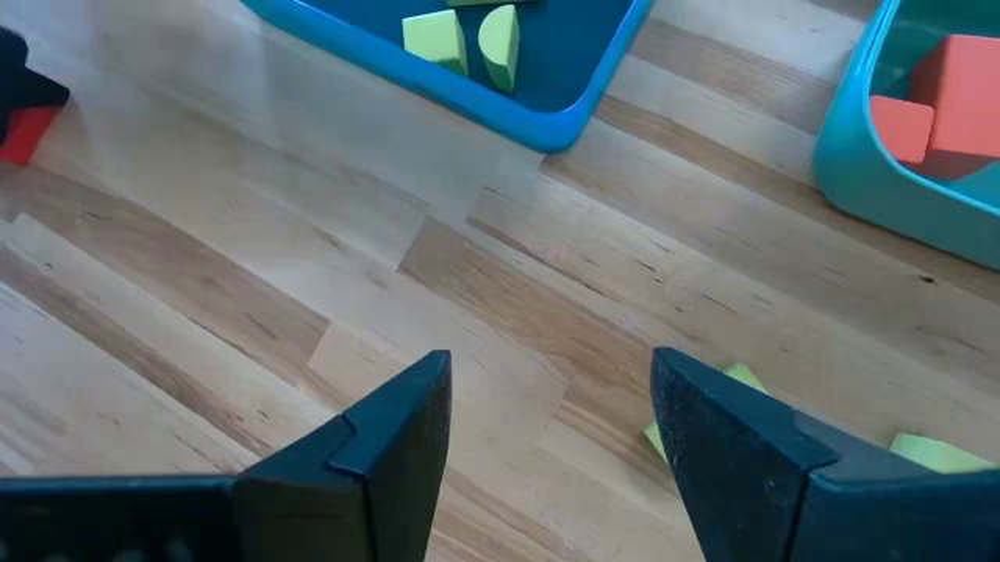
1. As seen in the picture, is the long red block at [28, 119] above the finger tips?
Yes.
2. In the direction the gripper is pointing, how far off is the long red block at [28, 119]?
Approximately 10.0 in.
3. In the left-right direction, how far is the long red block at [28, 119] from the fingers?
Close to 13.0 in to the left.
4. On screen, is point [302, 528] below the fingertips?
Yes.
